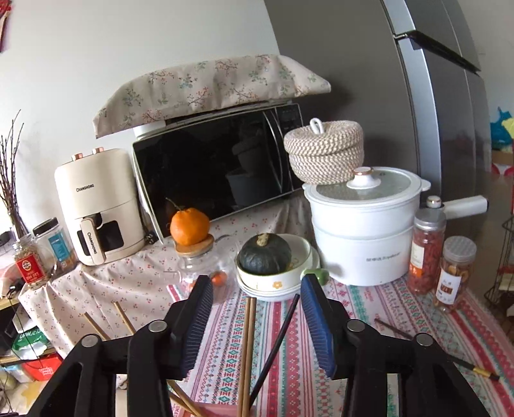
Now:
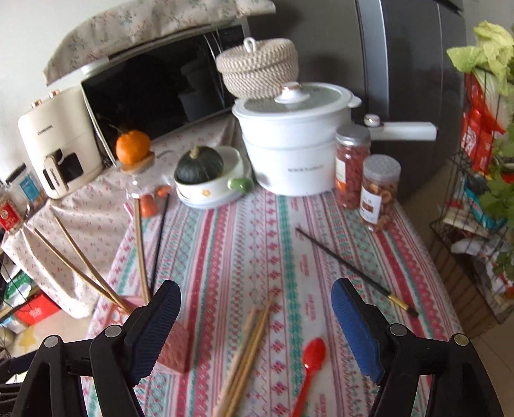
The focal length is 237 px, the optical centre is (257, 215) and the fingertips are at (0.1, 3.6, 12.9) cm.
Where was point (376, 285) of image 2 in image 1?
[460, 361]
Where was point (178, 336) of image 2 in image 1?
out of view
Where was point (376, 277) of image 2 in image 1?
[459, 355]
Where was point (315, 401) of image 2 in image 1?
out of view
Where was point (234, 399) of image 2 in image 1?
out of view
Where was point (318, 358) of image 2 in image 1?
out of view
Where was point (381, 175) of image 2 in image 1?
[462, 256]
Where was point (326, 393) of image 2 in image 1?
out of view
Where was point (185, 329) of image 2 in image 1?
out of view
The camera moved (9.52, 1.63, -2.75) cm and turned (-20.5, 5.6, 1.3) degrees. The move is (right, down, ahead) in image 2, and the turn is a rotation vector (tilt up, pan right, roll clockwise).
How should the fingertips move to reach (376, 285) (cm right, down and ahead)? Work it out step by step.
Same point in image 1: (460, 361)
Lens distortion: too large to triangulate
Depth by eye ≈ 29.5 cm
Right of the camera ≈ 16.7 cm
Down from the camera ≈ 9.9 cm
From the fingertips = (right, down, depth) - fingertips = (16.7, 9.9, 29.5) - (0.1, 3.6, 12.9) = (16.6, 6.3, 16.6) cm
Between the fingers? no
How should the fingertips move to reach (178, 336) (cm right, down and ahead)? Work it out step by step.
Same point in image 1: out of view, so can't triangulate
Depth by eye ≈ 27.1 cm
Right of the camera ≈ -10.6 cm
Down from the camera ≈ 16.0 cm
From the fingertips = (right, down, depth) - fingertips = (-10.6, 16.0, 27.1) - (0.1, 3.6, 12.9) = (-10.7, 12.4, 14.2) cm
Between the fingers? no
